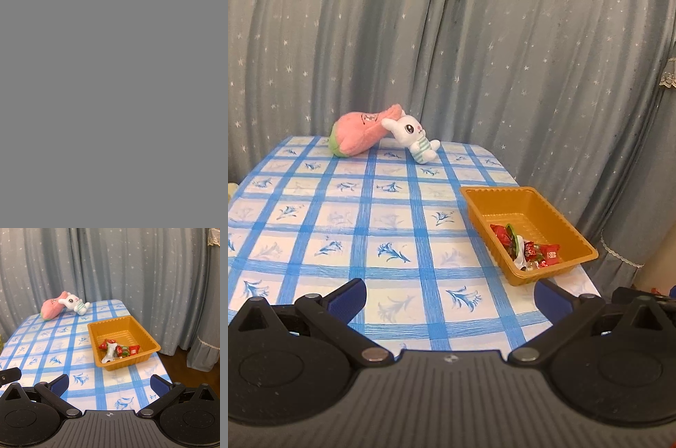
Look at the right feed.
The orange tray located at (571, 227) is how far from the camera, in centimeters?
Approximately 52cm
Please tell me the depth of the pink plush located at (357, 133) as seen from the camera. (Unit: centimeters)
Approximately 67cm
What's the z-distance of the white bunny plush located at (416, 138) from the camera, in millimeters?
Approximately 717mm
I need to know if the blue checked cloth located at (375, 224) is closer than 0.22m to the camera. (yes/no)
No
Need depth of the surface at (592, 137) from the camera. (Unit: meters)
Approximately 1.11m
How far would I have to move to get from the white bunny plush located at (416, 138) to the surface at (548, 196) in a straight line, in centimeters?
Approximately 91cm
